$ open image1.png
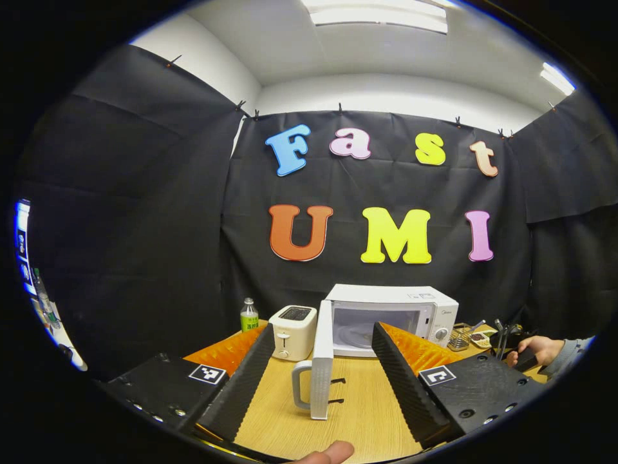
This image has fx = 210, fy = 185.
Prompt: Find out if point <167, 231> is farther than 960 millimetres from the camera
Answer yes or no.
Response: No.

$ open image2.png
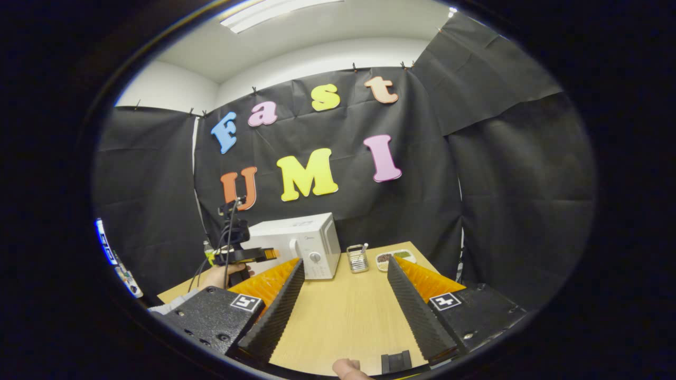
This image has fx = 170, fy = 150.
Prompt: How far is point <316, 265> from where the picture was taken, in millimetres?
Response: The camera is 582 millimetres from point <316, 265>.

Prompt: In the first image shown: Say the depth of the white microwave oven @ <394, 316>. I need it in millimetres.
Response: Approximately 559 millimetres.

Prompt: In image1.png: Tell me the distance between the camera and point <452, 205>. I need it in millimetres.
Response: I'd estimate 832 millimetres.

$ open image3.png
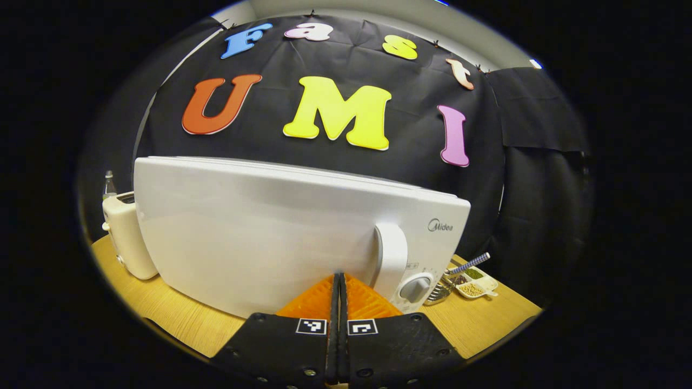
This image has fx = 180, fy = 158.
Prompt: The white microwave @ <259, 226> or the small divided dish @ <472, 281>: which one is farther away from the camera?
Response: That's the small divided dish.

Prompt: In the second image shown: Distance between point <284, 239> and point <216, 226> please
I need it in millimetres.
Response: 779 millimetres or so.

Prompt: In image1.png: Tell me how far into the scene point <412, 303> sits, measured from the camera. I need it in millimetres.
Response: Looks like 483 millimetres.

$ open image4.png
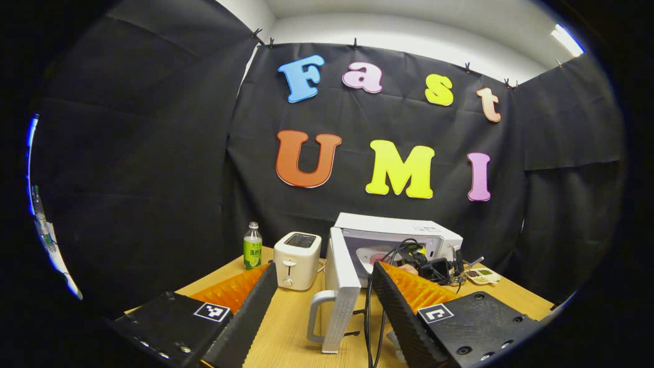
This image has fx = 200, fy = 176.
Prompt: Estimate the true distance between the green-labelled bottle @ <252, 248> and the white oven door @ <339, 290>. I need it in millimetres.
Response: I'd say 409 millimetres.

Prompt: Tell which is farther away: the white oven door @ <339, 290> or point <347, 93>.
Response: That's point <347, 93>.

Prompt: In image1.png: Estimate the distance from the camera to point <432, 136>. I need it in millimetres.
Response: It's roughly 908 millimetres from the lens.

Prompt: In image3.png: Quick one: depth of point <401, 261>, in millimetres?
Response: About 113 millimetres.

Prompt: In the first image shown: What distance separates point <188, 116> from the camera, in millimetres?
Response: It's 738 millimetres away.

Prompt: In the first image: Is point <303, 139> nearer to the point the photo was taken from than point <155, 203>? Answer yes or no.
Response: No.

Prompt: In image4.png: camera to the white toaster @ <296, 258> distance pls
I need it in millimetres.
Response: Its depth is about 494 millimetres.

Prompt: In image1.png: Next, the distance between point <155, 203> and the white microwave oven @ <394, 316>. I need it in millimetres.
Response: Best guess: 1010 millimetres.

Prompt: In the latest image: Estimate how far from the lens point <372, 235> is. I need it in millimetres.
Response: 521 millimetres from the camera.

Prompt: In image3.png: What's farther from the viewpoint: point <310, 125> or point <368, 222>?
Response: The more distant is point <310, 125>.

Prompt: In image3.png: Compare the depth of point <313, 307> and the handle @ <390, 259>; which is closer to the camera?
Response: Pretty sure it's point <313, 307>.

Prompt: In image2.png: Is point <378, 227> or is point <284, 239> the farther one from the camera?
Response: point <378, 227>

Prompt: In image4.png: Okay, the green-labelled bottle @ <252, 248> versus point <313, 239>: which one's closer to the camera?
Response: Should be the green-labelled bottle @ <252, 248>.

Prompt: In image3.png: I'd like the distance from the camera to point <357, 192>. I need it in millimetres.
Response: The depth is 121 millimetres.

